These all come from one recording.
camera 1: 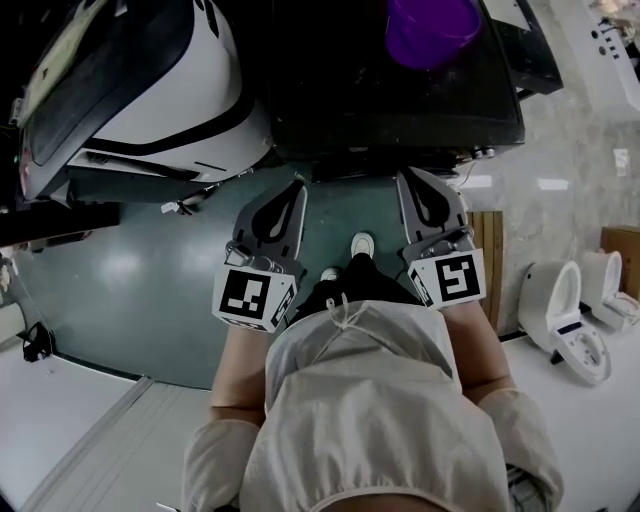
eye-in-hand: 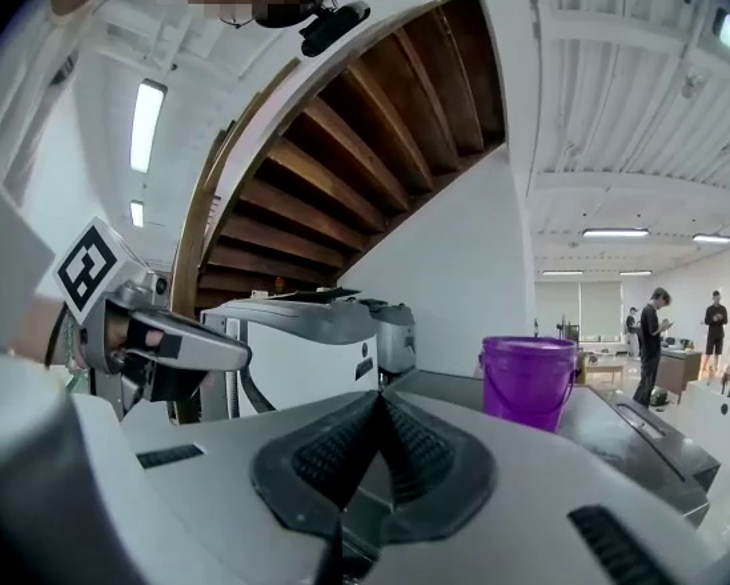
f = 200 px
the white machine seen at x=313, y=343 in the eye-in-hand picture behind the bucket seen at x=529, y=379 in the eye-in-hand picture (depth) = 12.3 inches
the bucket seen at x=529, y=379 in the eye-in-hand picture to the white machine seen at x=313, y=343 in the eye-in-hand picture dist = 19.2 inches
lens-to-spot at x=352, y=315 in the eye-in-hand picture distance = 26.9 inches
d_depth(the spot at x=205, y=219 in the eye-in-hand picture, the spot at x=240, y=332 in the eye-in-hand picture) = 24.3 inches
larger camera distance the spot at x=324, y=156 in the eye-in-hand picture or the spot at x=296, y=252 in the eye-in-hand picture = the spot at x=296, y=252 in the eye-in-hand picture
